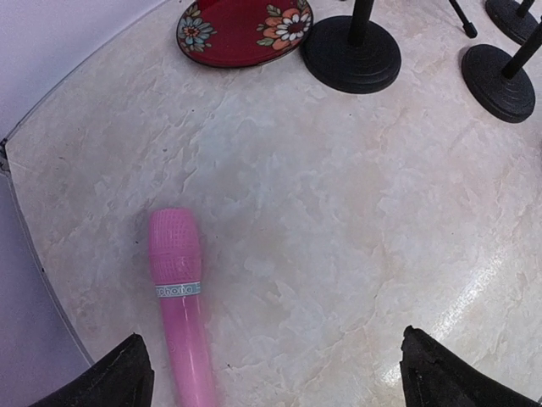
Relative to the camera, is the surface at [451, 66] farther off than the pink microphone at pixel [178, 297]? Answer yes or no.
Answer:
yes
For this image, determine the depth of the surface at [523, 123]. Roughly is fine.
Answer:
approx. 265 millimetres
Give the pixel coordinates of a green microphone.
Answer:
no green microphone in view
